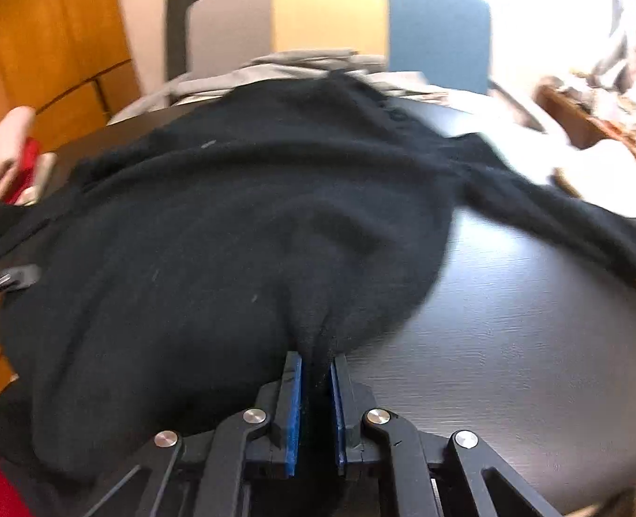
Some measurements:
How much farther from the viewer is the spot at (97, 236) than the spot at (158, 341) in inches? Number only.
2.4
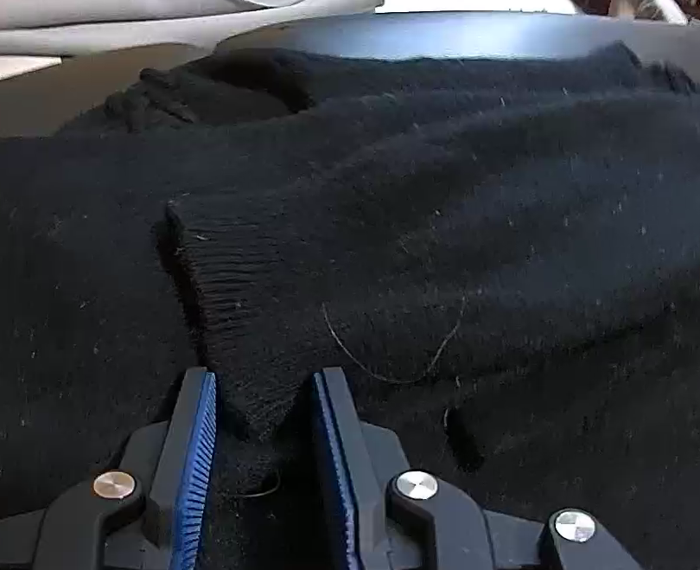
How much farther from the viewer is the spot at (610, 287) than the spot at (56, 468) in inches? Number only.
1.7
